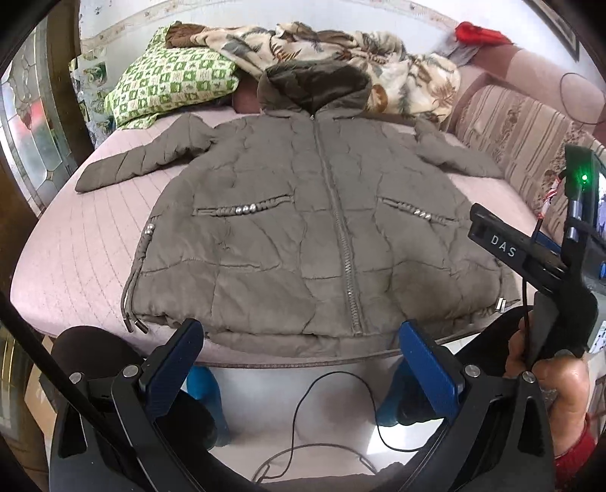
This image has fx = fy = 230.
### From the camera, how far is point <131, 347>? Give it in cm. Digits only.
20.5

### Determine whether point <253, 102> is positioned at a distance of less than 30 centimeters from the camera.
nope

### Estimate, in the real 3D scene, the distance from point <332, 189> to point <400, 276>. Give it in cm. Digits only.
16.6

### How far away from the viewer does point <418, 290> sit? Give it in cm. Digits only.
23.0

### What's the camera's distance to point <355, 206>? Give it in cm. Digits only.
30.8

### Are the camera and point <400, 276> separated by more than 40 centimeters?
nope

### how far away is point <427, 285> from the camera in this shot
Give it in cm. Digits only.
23.3

### Let me know the depth of point <332, 189>. Give it in cm. Digits only.
33.4

